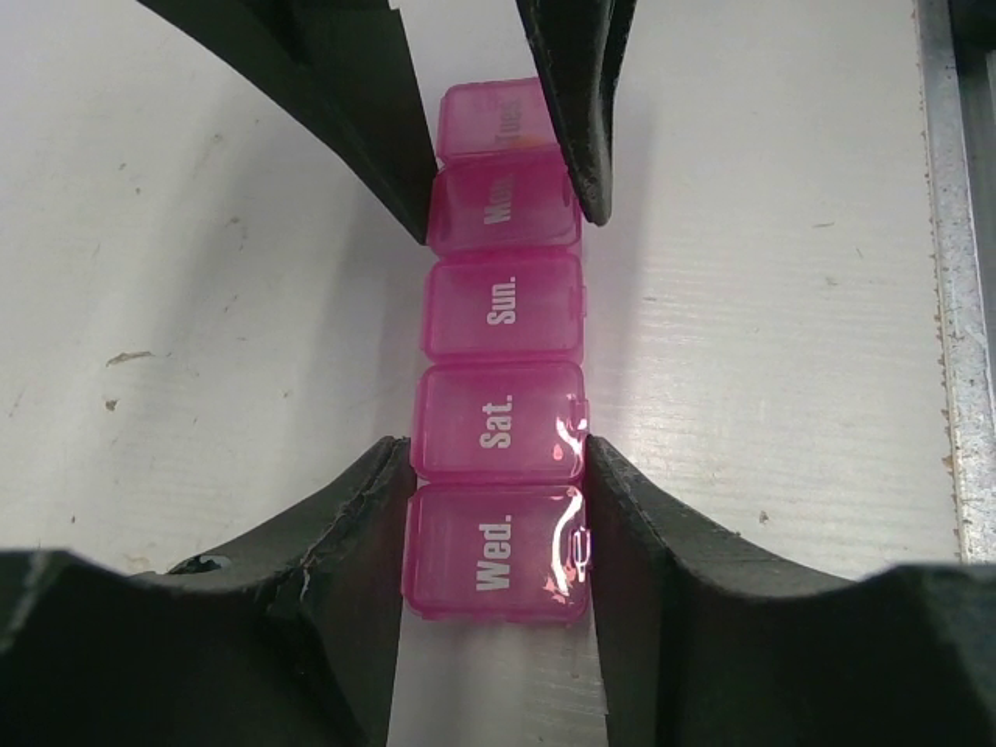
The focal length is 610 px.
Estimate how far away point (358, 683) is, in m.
0.09
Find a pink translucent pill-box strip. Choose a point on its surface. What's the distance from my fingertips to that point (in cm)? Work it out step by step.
Where the fingertips would meet: at (499, 453), depth: about 14.9 cm
Pink translucent pill-box strip: at (492, 553), depth: about 12.7 cm
Forward = object depth - fingertip depth = 12.7 - 14.9 = -2.2 cm
Right of the fingertips: about -0.1 cm
Down from the fingertips: about 1.8 cm
Distance = sqrt(forward^2 + right^2 + down^2) = sqrt((-2.2)^2 + (-0.1)^2 + 1.8^2) = 2.8 cm
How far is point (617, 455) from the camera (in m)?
0.13
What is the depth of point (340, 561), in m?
0.08
